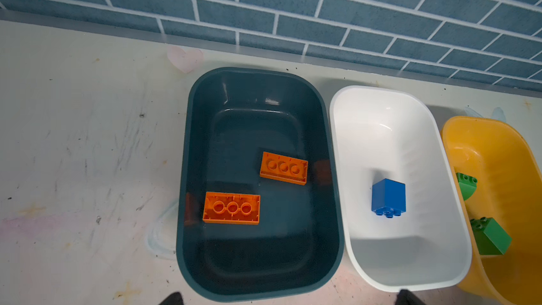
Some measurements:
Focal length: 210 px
In this gripper-camera shot, is the yellow container at (532,277) positioned more than 20 centimeters from the fingertips, measured point to point? (Y/N) Answer: Y.
Hey, quick one: is the blue lego at (387,190) or the orange brick at (229,208) farther from the gripper's fingertips? Answer: The blue lego.
To bring the orange brick at (229,208) to the white tub at (410,250), is the motion to the right or to the left in the image? Answer: Right.
To land on the blue lego at (387,190), should the white tub at (410,250) move up or down on screen? Answer: Up.
